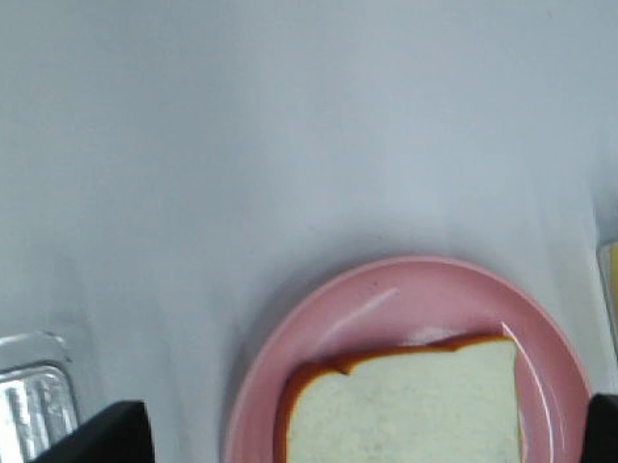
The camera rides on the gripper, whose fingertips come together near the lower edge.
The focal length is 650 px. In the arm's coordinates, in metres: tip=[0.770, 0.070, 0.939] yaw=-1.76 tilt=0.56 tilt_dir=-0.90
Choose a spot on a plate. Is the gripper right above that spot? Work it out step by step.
Plate: at (404, 301)
Spot straight below the gripper: (189, 355)
Error right in the image: about 0.110 m
Error up in the image: about 0.029 m
Image right, in the arm's axes = (cos(yaw), sin(yaw)) = (cos(-1.76), sin(-1.76)) = (-0.188, -0.982)
Image up, in the arm's axes = (-sin(yaw), cos(yaw)) = (0.982, -0.188)
Move = error right * image right + error up * image up = 0.110 * (-0.188, -0.982) + 0.029 * (0.982, -0.188) = (0.008, -0.113) m
New position = tip + move = (0.770, 0.070) + (0.008, -0.113) = (0.778, -0.043) m
Length of the move = sqrt(0.008^2 + (-0.113)^2) = 0.113 m
Lined up (within 0.02 m)? 0.113 >= 0.02, so no
